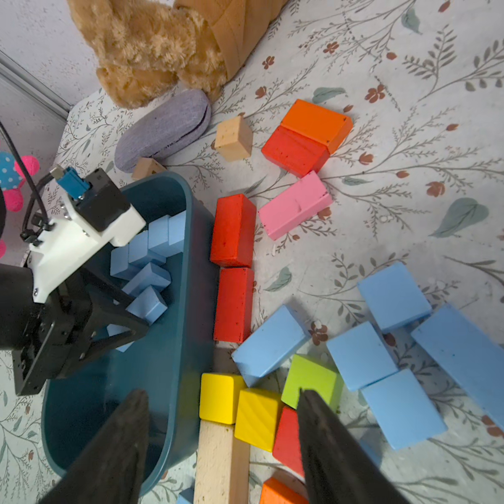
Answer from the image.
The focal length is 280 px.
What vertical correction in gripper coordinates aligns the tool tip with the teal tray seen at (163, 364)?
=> The up/down offset of the teal tray seen at (163, 364) from the tool axis, in gripper coordinates, is 14.1 centimeters down.
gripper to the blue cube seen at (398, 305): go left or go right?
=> I'm going with right.
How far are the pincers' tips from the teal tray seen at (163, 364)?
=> Looks like 21.1 centimeters.
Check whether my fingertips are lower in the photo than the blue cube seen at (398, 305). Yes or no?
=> Yes.
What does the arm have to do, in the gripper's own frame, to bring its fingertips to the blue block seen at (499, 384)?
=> The gripper should go 14.5 centimeters to the right, 3.9 centimeters down and 4.1 centimeters forward.
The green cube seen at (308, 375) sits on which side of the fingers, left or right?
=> Right, I think.
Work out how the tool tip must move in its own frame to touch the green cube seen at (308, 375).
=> The fingertips will meet the green cube seen at (308, 375) after a gripper-frame move of 5.5 centimeters to the right, 6.5 centimeters down and 6.8 centimeters forward.
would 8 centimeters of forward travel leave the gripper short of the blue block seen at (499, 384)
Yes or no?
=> no
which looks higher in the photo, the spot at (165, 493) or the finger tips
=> The finger tips are higher in the photo.
